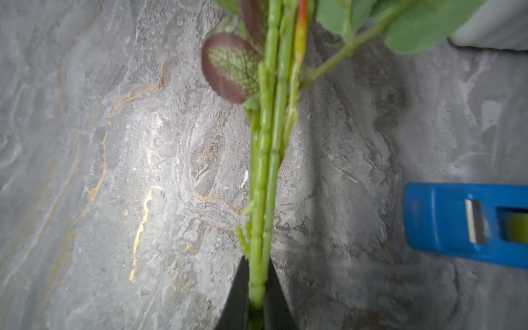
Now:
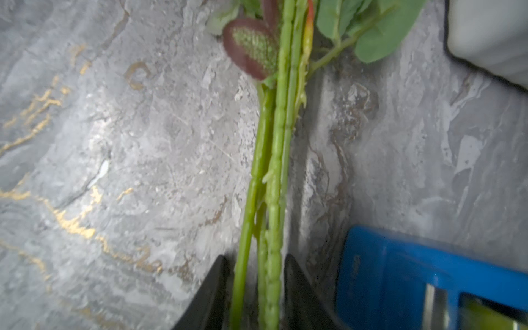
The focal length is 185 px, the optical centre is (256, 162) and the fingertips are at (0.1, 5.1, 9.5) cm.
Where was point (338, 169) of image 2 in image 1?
[386, 147]
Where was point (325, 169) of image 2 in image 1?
[377, 149]
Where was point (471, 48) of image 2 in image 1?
[472, 37]
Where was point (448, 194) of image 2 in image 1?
[480, 148]
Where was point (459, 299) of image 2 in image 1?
[497, 210]
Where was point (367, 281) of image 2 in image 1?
[425, 213]
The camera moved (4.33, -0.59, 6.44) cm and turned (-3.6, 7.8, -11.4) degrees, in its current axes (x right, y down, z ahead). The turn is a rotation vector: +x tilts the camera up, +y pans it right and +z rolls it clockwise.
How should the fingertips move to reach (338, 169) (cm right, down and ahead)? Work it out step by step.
Match in image 1: (386, 147)
Lens distortion: small
Without the rotation = (386, 147) rotated by (3.6, -7.8, 11.4) degrees = (353, 159)
Disparity in x = 353 - 338 = 15 px
Pixels from centre = 353 - 256 = 97 px
Depth = (focal length * move right - pixels from centre * move ahead) / disparity = (185 * 4.33 - 97 * 6.44) / 15 = (801.05 - 624.68) / 15 = 176.37 / 15 = 11.8 cm
Right of the camera = (x - centre x) * depth / focal length = (338 - 256) * 11.8 / 185 = 5.2 cm
Down from the camera = (y - centre y) * depth / focal length = (169 - 162) * 11.8 / 185 = 0.4 cm
Offset = (right, down, depth) - fingertips = (5.2, 0.4, 11.8) - (0.1, 5.1, 9.5) = (5.1, -4.7, 2.3) cm
Between the fingers? no
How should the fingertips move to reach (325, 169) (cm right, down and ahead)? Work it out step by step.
Match in image 1: (377, 149)
Lens distortion: small
Without the rotation = (377, 149) rotated by (3.6, -7.8, 11.4) degrees = (345, 159)
Disparity in x = 345 - 325 = 20 px
Pixels from centre = 345 - 256 = 89 px
Depth = (focal length * move right - pixels from centre * move ahead) / disparity = (185 * 4.33 - 89 * 6.44) / 20 = (801.05 - 573.16) / 20 = 227.89 / 20 = 11.4 cm
Right of the camera = (x - centre x) * depth / focal length = (325 - 256) * 11.4 / 185 = 4.3 cm
Down from the camera = (y - centre y) * depth / focal length = (169 - 162) * 11.4 / 185 = 0.4 cm
Offset = (right, down, depth) - fingertips = (4.3, 0.4, 11.4) - (0.1, 5.1, 9.5) = (4.2, -4.7, 1.9) cm
Between the fingers? no
